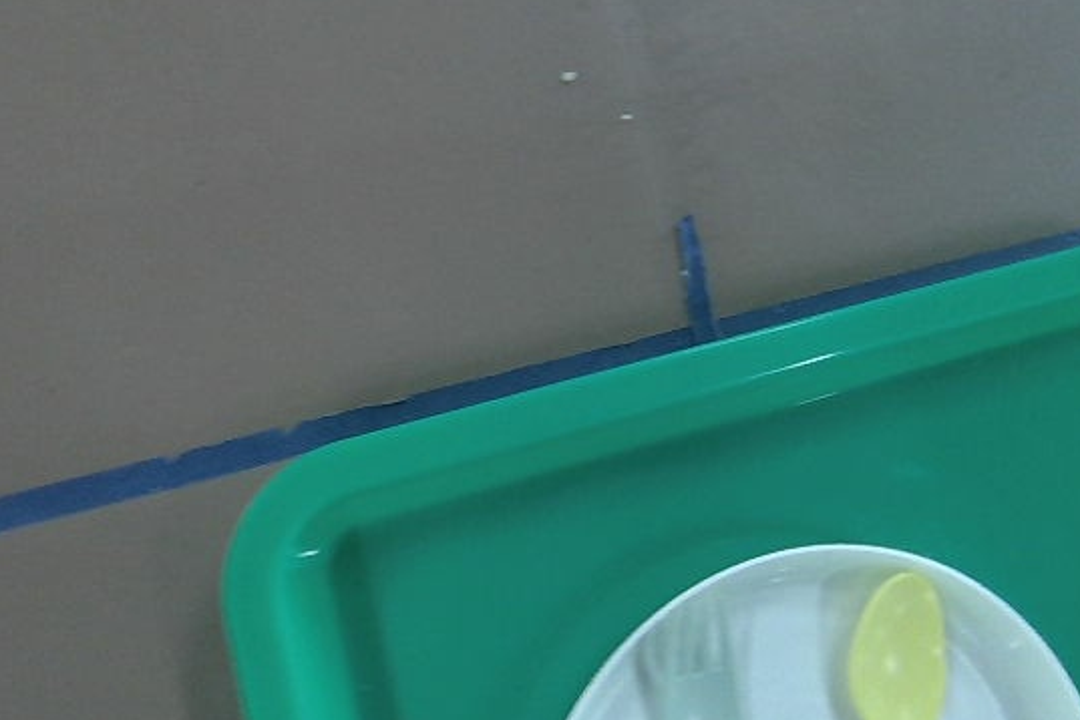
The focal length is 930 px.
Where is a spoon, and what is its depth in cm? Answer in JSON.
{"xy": [900, 688], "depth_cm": 29.9}
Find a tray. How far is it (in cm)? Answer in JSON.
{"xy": [469, 580], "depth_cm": 28.5}
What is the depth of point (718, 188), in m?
0.31
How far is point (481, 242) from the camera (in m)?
0.30
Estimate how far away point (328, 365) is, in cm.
28.7
